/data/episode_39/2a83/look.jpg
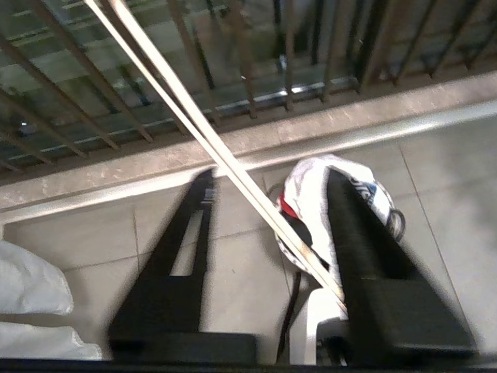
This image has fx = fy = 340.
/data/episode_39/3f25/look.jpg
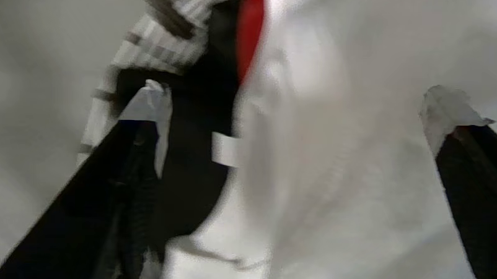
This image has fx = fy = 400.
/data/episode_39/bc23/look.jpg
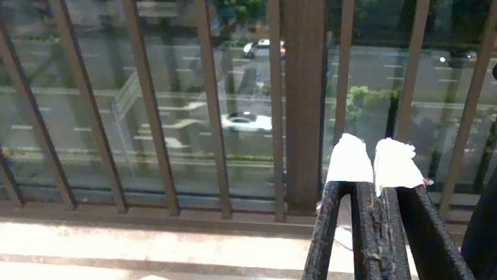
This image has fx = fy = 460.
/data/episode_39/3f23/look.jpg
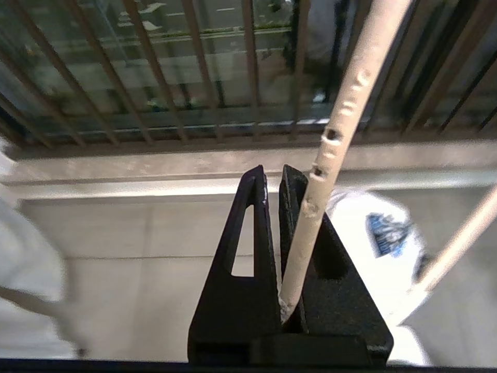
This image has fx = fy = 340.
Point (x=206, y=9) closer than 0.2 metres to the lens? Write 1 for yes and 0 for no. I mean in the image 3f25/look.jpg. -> 0
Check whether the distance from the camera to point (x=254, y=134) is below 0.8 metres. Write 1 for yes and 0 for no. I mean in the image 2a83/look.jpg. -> 0
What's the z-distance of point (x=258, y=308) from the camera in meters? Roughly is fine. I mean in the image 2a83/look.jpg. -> 1.3
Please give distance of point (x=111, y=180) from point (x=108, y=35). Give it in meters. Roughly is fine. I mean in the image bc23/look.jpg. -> 0.4
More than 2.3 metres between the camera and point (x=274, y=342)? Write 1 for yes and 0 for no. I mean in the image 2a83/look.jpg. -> 0
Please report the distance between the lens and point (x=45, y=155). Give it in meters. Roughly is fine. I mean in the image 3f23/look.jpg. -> 1.3
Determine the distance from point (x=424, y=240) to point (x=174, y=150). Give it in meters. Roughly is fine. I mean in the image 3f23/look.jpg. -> 1.0
